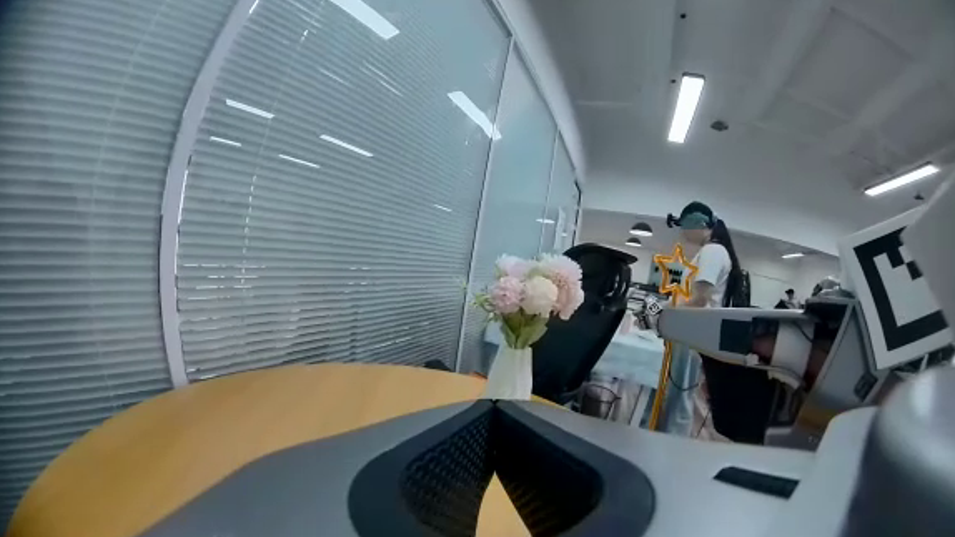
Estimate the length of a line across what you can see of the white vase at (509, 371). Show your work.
Physical size ≈ 6.2 cm
Opposite edges: (489, 371), (532, 373)
Size in the image = √((532 - 489)² + (373 - 371)²) = 43 px
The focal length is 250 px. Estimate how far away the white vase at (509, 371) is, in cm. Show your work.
Distance = focal length · physical size / size in the image = 250 · 6.2 / 43 = 36.0 cm
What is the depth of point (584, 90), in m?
2.80
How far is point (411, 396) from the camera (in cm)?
52.3
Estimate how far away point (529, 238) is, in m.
1.96
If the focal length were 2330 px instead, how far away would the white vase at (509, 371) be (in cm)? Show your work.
Distance = focal length · physical size / size in the image = 2330 · 6.2 / 43 = 336.0 cm
